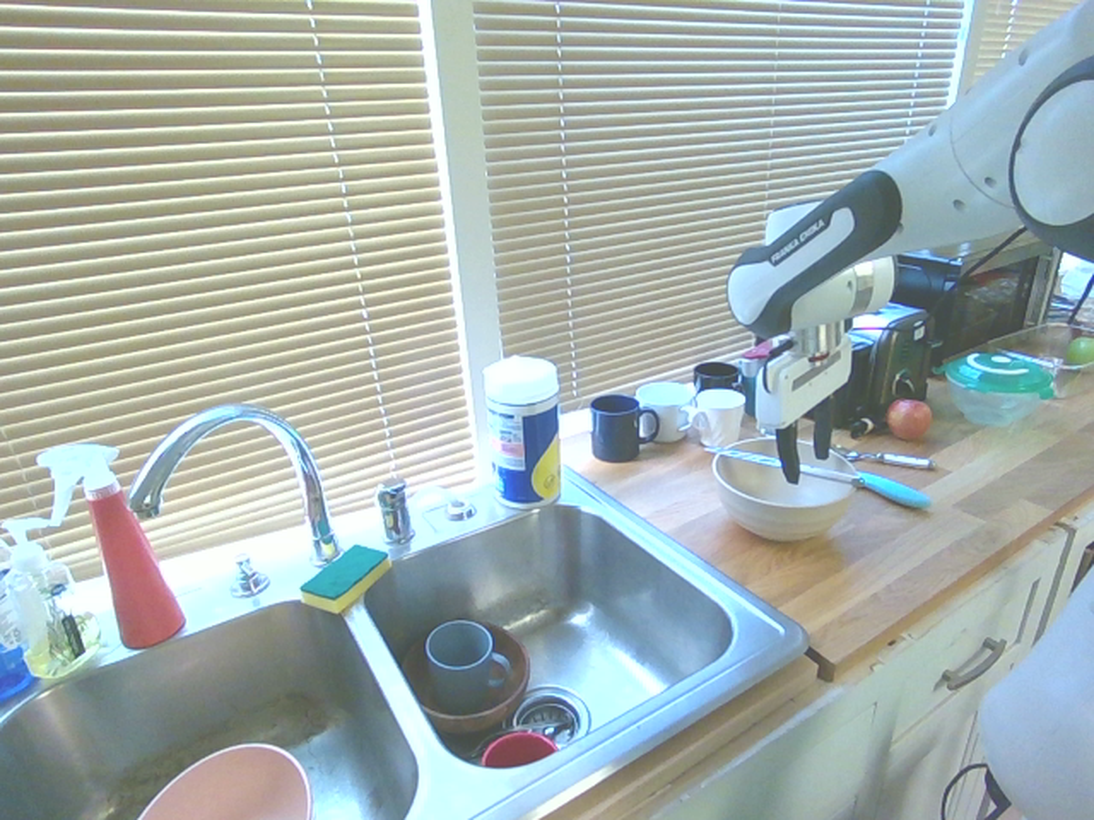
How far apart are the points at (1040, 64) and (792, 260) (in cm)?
24.7
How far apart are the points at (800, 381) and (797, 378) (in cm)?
1.1
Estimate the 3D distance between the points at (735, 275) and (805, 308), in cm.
8.0
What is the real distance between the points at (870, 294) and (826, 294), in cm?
5.2
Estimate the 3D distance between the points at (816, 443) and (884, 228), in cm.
45.4
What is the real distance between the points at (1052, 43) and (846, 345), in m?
0.520
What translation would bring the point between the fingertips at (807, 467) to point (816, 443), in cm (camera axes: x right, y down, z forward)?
2.1, -3.1, 2.3
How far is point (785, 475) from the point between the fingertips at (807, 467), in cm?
5.0
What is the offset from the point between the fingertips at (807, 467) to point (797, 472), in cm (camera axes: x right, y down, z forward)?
-3.0, 0.3, -4.4
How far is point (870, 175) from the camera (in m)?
0.551
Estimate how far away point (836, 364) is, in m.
0.899
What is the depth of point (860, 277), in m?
0.702
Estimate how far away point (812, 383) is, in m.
0.858
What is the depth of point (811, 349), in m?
0.822
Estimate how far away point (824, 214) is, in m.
0.593
